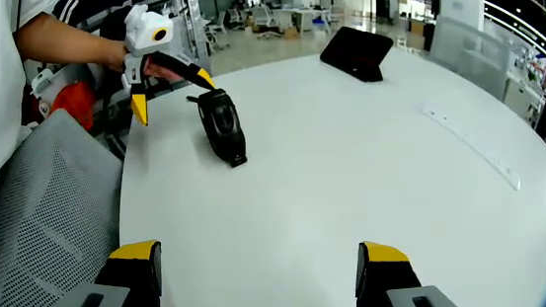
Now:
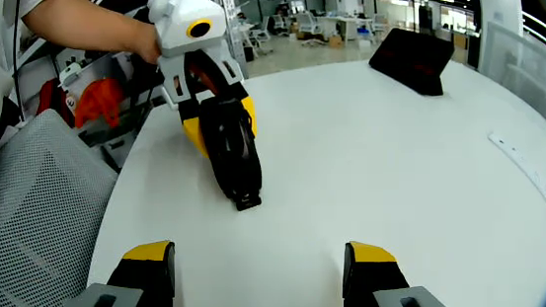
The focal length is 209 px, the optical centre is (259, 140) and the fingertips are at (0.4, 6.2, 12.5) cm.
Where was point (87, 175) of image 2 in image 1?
[97, 163]
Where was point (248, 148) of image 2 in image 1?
[236, 125]
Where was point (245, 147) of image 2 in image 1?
[234, 125]
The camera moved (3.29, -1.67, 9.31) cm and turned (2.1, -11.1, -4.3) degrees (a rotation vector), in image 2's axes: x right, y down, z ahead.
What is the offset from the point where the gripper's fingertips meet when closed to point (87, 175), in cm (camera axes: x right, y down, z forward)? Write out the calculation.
In image 1: (97, 163)
Lens distortion: too large to triangulate
Estimated depth ≈ 21.4 cm
Right of the camera ≈ -23.8 cm
Down from the camera ≈ 4.9 cm
From the fingertips = (right, down, depth) - fingertips = (-23.8, 4.9, 21.4) - (0.4, 6.2, 12.5) = (-24.2, -1.3, 8.9) cm
Between the fingers? no
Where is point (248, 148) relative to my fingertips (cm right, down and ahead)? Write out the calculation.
In image 1: (236, 125)
Lens distortion: small
Without the rotation = (236, 125) rotated by (-2.1, 11.1, 4.3) degrees = (277, 133)
Parallax in x = 277 - 248 = 29 px
Pixels from centre = 277 - 259 = 18 px
Depth = (focal length × move right - pixels from centre × move ahead) / parallax = (209 × 3.29 - 18 × 9.31) / 29 = (687.61 - 167.58) / 29 = 520.03 / 29 = 17.9 cm
Right of the camera = (x - centre x) × depth / focal length = (248 - 259) × 17.9 / 209 = -0.9 cm
Down from the camera = (y - centre y) × depth / focal length = (148 - 140) × 17.9 / 209 = 0.7 cm
From the fingertips = (right, down, depth) - fingertips = (-0.9, 0.7, 17.9) - (0.4, 6.2, 12.5) = (-1.3, -5.5, 5.4) cm
Between the fingers? no
